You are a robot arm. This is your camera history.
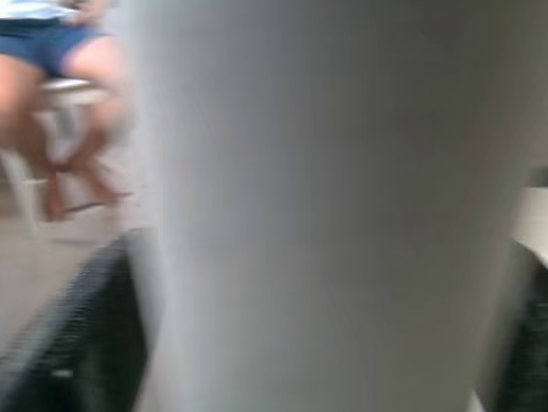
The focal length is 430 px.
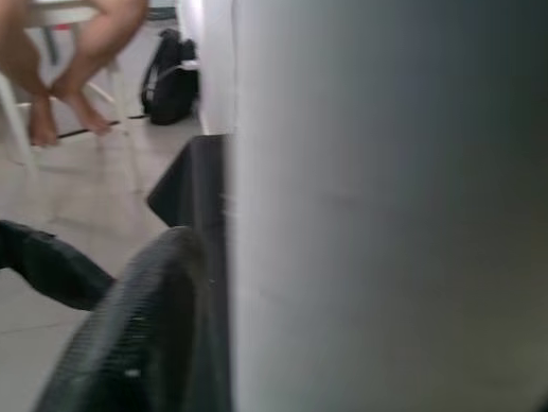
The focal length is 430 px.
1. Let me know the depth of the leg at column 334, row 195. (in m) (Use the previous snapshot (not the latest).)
0.055
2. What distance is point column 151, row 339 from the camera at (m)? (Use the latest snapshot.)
0.064
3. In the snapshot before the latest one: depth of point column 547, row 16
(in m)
0.053
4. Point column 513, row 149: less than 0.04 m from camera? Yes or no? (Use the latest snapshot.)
no
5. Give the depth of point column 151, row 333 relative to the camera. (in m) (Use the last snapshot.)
0.065
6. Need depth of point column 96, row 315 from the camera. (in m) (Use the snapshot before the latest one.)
0.064
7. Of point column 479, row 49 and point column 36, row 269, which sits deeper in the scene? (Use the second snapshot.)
point column 36, row 269
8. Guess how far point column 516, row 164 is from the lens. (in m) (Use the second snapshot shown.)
0.065
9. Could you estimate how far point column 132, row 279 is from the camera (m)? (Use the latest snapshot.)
0.080
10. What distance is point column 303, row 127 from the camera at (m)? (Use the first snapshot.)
0.053
